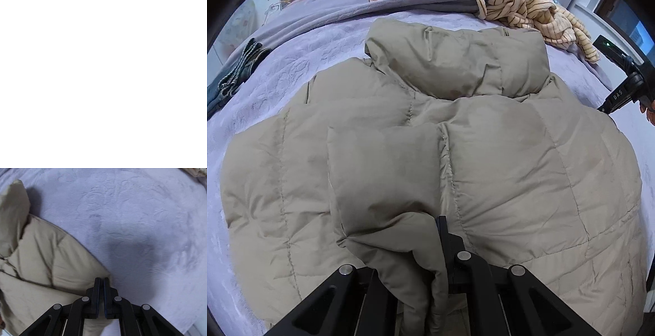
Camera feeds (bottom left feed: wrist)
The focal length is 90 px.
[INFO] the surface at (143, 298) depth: 0.129 m.
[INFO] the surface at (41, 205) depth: 0.113 m.
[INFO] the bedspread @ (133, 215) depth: 0.112 m.
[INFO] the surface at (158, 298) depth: 0.129 m.
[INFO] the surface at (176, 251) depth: 0.116 m.
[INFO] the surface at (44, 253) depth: 0.114 m.
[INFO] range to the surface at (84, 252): 0.112 m.
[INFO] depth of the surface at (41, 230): 0.111 m.
